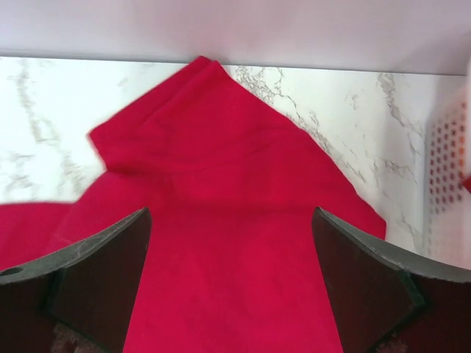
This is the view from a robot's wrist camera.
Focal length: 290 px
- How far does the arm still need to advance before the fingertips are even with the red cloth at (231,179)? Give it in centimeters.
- 12 cm along the approach axis.
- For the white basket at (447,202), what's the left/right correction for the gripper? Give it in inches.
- Just about 8 in to the right.
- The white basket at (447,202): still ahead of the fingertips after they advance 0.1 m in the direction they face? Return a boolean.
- False
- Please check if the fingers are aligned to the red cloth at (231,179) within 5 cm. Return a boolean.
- False
